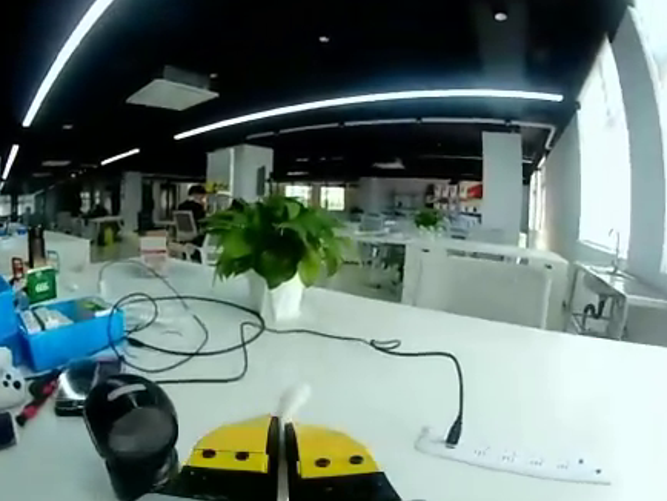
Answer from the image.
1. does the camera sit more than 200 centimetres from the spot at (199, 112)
Yes
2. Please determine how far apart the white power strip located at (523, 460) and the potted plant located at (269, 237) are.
The distance from the white power strip located at (523, 460) to the potted plant located at (269, 237) is 63.9 centimetres.
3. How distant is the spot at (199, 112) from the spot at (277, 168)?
The straight-line distance between the spot at (277, 168) and the spot at (199, 112) is 156.2 centimetres.
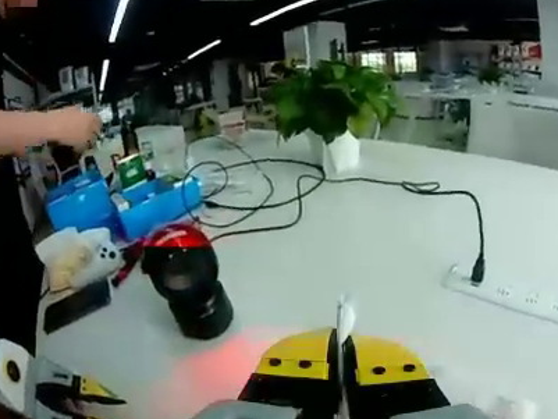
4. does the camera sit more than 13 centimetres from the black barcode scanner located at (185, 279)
Yes
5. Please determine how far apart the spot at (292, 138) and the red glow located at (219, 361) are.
The distance from the spot at (292, 138) to the red glow located at (219, 361) is 112.3 centimetres.
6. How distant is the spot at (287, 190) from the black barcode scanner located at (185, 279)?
The straight-line distance between the black barcode scanner located at (185, 279) and the spot at (287, 190) is 46.4 centimetres.
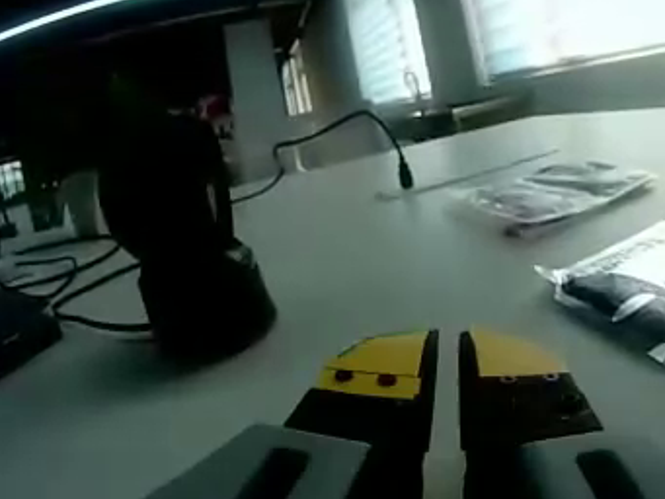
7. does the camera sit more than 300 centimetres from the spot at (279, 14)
Yes
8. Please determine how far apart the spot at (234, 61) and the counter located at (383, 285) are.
The distance from the spot at (234, 61) to the counter located at (383, 285) is 559.0 centimetres.
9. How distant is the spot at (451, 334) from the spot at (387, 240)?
The straight-line distance between the spot at (387, 240) and the spot at (451, 334) is 18.0 centimetres.
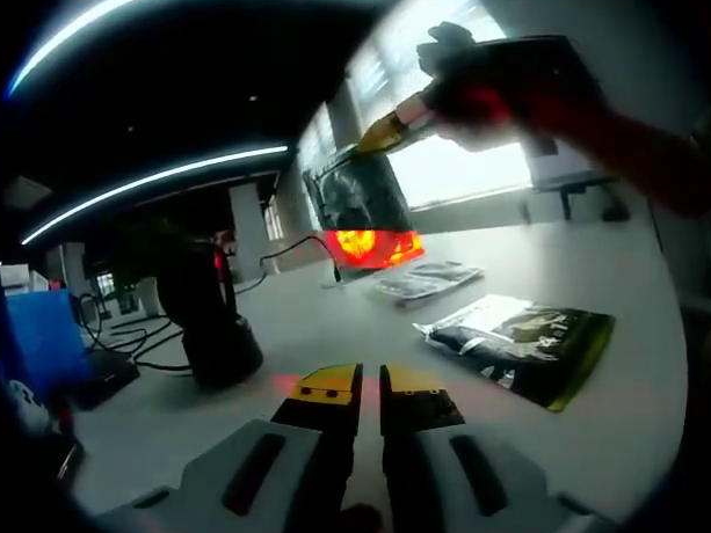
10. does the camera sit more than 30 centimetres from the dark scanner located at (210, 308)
No
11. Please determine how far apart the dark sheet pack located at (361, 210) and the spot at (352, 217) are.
The distance from the dark sheet pack located at (361, 210) to the spot at (352, 217) is 1.5 centimetres.
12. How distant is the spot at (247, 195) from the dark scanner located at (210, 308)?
The straight-line distance between the dark scanner located at (210, 308) and the spot at (247, 195) is 571.6 centimetres.
